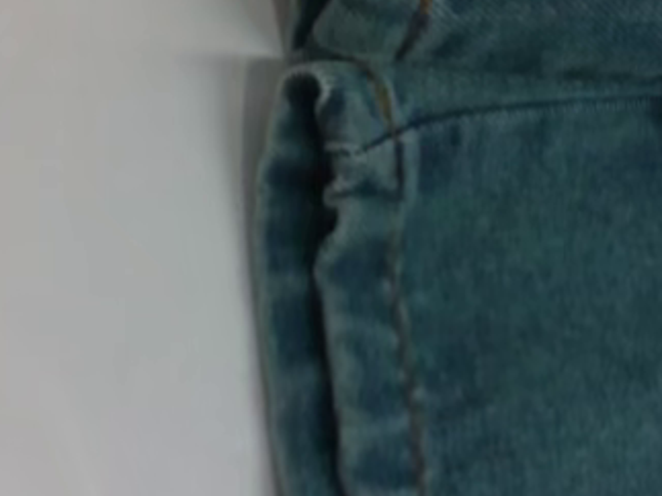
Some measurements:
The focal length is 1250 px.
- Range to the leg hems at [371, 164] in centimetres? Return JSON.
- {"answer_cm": 20.0}
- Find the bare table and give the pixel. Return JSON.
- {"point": [5, 265]}
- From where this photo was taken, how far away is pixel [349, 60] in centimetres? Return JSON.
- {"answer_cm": 20.6}
